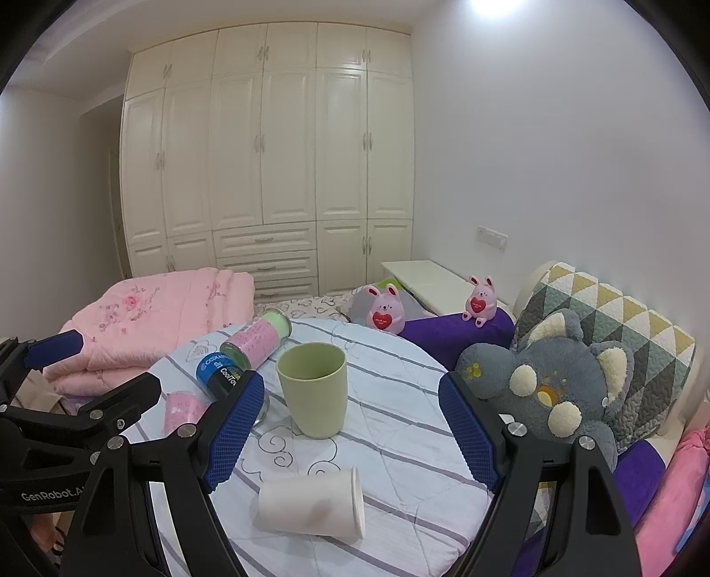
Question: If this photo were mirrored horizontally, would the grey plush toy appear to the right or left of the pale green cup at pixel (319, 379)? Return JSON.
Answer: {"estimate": "left"}

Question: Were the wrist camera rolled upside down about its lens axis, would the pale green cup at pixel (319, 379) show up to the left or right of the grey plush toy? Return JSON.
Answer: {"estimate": "right"}

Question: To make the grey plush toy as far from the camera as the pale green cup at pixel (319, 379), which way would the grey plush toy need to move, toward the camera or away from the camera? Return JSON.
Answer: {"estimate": "toward the camera"}

